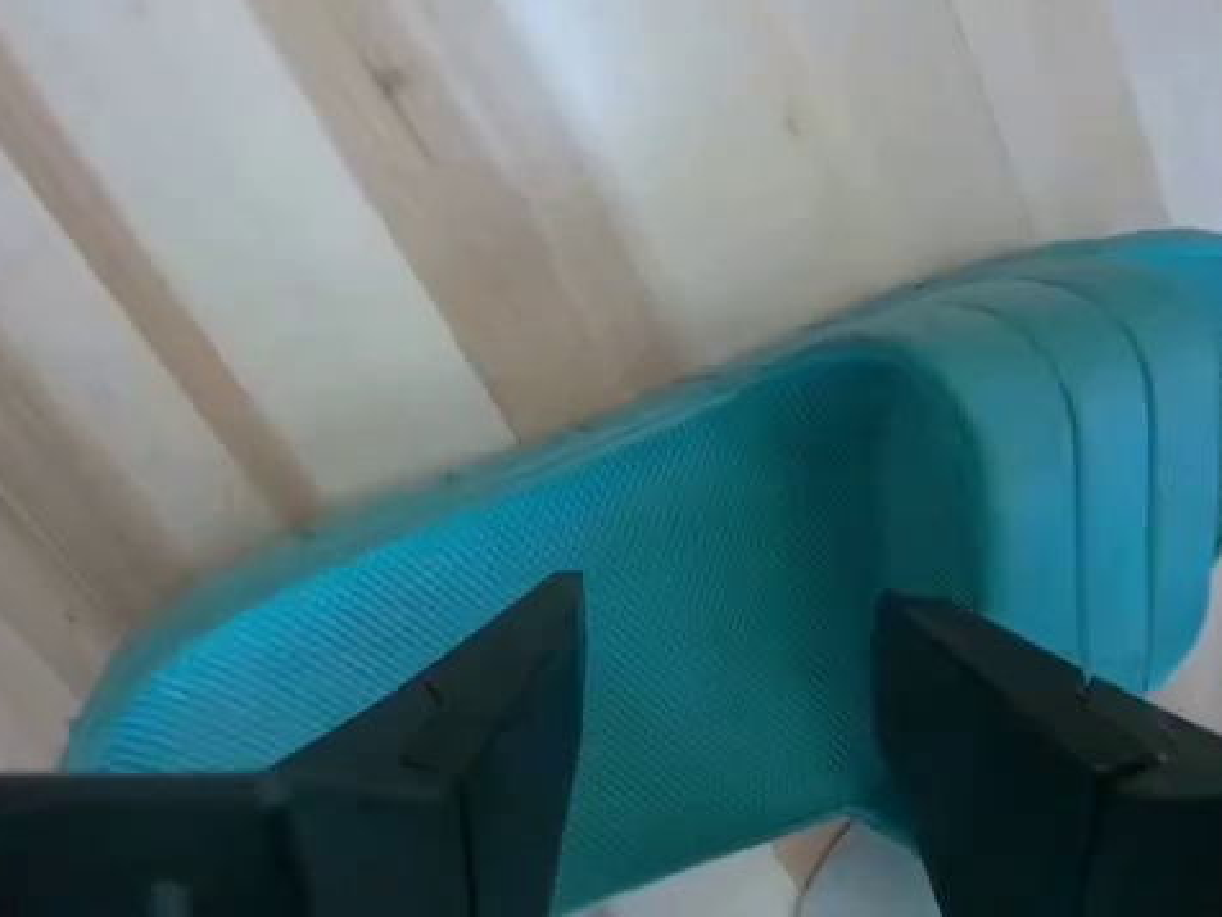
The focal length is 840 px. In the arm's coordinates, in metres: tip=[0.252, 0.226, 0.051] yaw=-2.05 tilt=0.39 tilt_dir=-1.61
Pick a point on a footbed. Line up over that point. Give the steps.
Footbed: pixel (722, 545)
Going straight down, the gripper lands at: (626, 522)
Offset right in the picture: about 0.018 m
Offset up in the picture: about -0.005 m
Picture right, in the arm's axes = (cos(yaw), sin(yaw)) = (cos(-2.05), sin(-2.05)) = (-0.461, -0.887)
Picture up, in the arm's axes = (-sin(yaw), cos(yaw)) = (0.887, -0.461)
Move = offset right * picture right + offset up * picture up = 0.018 * (-0.461, -0.887) + (-0.005) * (0.887, -0.461) = (-0.013, -0.014) m
New position = tip + move = (0.252, 0.226) + (-0.013, -0.014) = (0.239, 0.212) m
Length of the move = sqrt((-0.013)^2 + (-0.014)^2) = 0.019 m
Lined up before moving (within 0.02 m)? 0.019 < 0.02, so yes
